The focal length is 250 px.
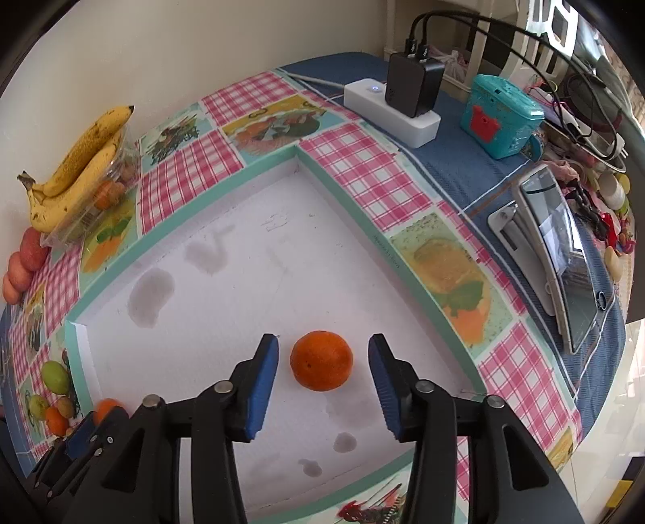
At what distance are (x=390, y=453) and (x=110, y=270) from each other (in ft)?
0.867

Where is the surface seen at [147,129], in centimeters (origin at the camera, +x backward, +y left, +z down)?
(-27.9, 28.9, -24.4)

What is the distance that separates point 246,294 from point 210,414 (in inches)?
4.51

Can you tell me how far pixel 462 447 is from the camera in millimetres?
124

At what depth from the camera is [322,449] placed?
0.133 metres

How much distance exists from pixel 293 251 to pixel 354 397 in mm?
109

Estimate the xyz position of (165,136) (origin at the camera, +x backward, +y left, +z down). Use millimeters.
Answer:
(-267, 231, -207)

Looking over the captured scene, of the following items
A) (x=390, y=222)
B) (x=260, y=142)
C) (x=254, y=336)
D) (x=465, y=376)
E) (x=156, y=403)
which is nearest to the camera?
(x=156, y=403)

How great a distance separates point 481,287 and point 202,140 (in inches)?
13.30

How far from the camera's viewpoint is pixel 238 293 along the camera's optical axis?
17.1 centimetres

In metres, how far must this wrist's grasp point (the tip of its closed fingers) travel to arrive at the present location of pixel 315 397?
0.044

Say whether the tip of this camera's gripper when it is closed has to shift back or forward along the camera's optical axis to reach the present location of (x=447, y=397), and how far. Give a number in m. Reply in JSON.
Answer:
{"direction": "back", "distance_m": 0.061}

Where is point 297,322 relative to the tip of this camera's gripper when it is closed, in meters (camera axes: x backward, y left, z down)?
(-0.032, 0.017, -0.006)

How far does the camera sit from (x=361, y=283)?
0.168 m

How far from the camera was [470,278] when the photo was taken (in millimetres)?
167

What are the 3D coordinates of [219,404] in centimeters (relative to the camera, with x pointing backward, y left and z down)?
(-6.6, 3.3, 4.1)

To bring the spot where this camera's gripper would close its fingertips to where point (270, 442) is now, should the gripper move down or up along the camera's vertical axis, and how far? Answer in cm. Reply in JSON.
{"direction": "down", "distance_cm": 7.4}

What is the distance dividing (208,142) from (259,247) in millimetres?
176

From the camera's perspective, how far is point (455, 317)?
0.158 meters

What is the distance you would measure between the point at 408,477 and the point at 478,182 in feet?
0.859

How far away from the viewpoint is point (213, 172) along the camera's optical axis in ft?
0.692

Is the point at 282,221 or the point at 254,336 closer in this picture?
the point at 254,336

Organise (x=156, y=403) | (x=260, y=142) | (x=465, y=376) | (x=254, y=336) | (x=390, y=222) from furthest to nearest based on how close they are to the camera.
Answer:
(x=260, y=142) > (x=390, y=222) > (x=254, y=336) > (x=465, y=376) > (x=156, y=403)

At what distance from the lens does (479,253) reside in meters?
0.174

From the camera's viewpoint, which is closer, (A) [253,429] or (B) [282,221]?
(A) [253,429]

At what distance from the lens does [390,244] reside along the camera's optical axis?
0.146m
